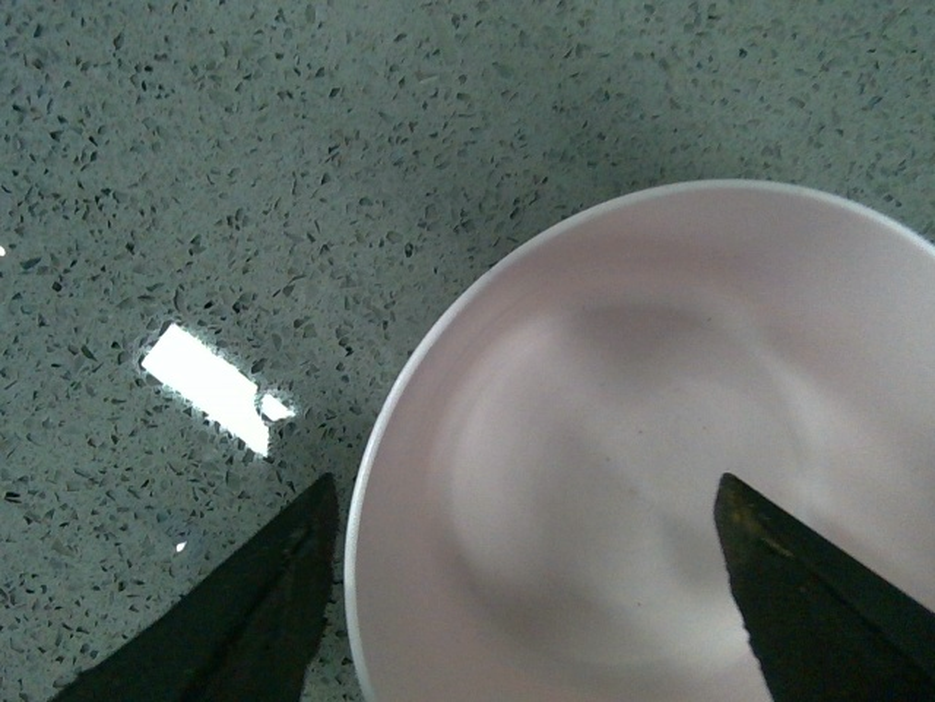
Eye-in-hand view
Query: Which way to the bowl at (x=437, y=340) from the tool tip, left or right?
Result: Easy: left.
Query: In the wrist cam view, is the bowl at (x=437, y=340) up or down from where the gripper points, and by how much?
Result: Around 2.9cm up, I think.
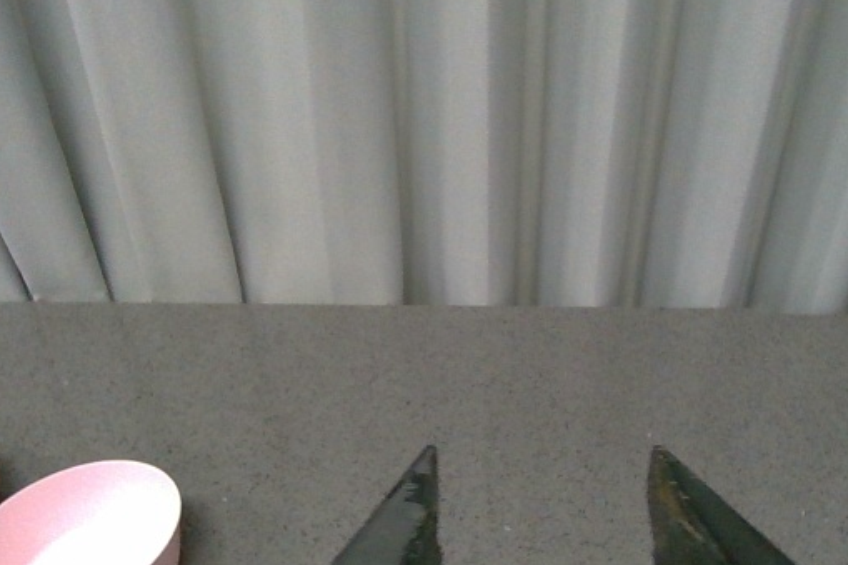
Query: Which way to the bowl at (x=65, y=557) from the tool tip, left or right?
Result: Easy: left.
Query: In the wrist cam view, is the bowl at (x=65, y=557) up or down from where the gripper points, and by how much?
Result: Around 27.9cm down, I think.
